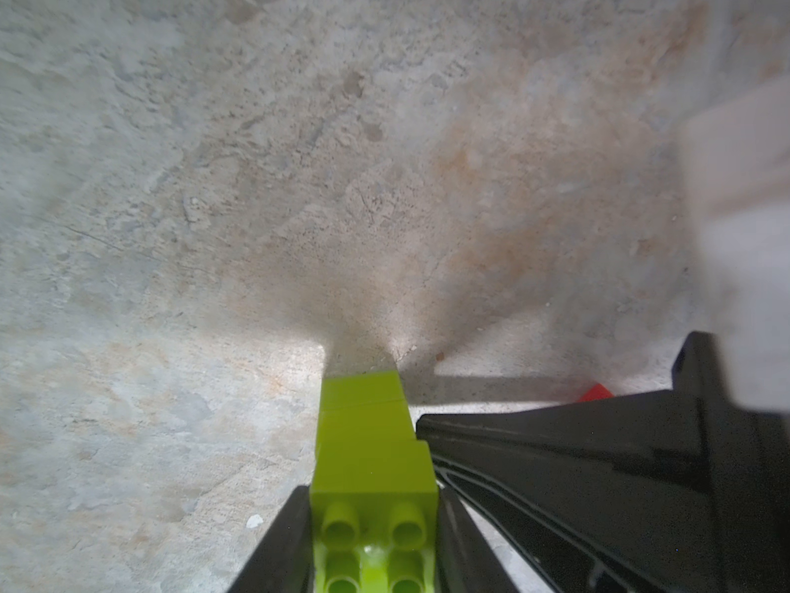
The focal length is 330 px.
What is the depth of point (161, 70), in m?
0.091
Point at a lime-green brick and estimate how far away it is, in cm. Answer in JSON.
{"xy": [372, 484], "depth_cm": 8.4}
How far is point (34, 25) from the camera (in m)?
0.085
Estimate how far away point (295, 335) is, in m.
0.124
